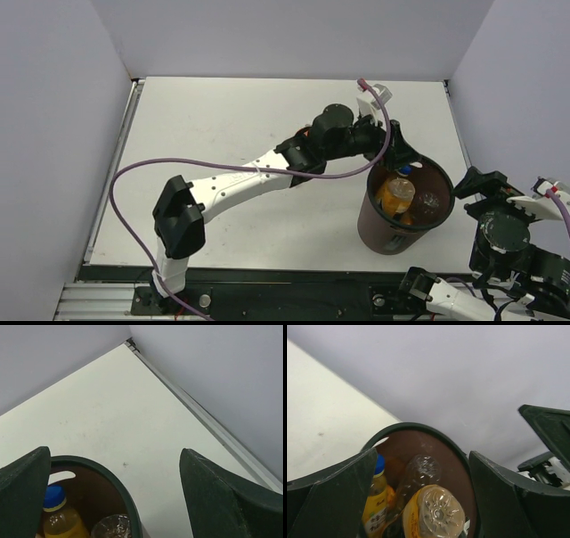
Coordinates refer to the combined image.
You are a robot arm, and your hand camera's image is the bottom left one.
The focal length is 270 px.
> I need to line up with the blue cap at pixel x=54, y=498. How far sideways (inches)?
2.9 left
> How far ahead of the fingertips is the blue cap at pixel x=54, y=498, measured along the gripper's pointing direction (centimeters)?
5.4
